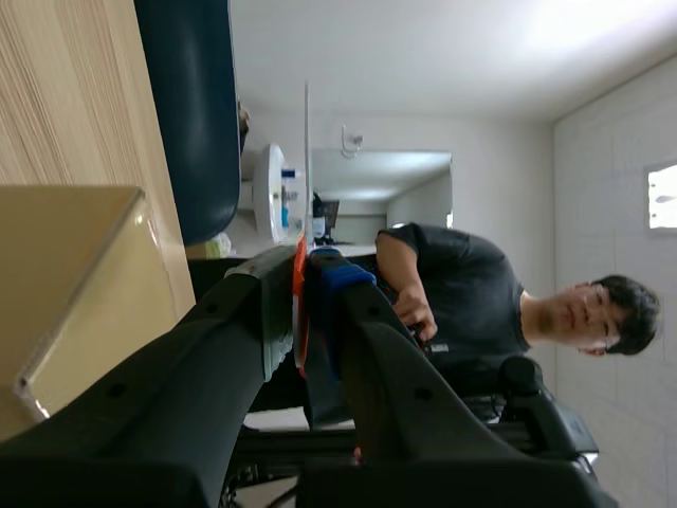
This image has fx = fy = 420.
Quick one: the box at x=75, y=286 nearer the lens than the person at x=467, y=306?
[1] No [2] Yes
2
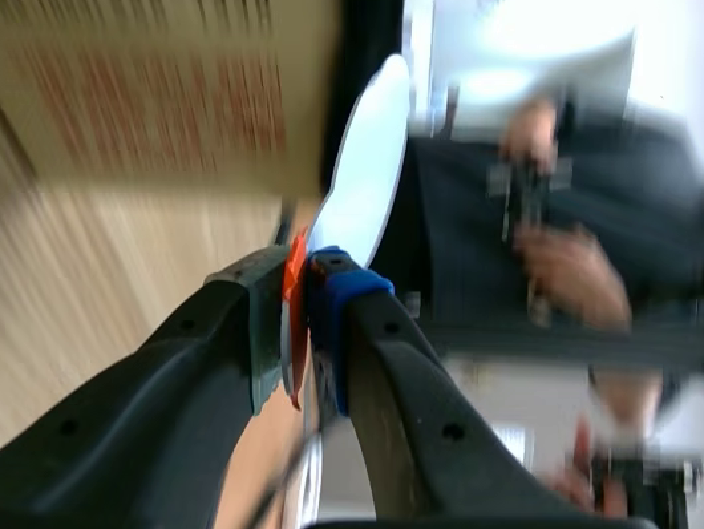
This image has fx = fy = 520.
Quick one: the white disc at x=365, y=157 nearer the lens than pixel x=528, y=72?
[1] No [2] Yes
2
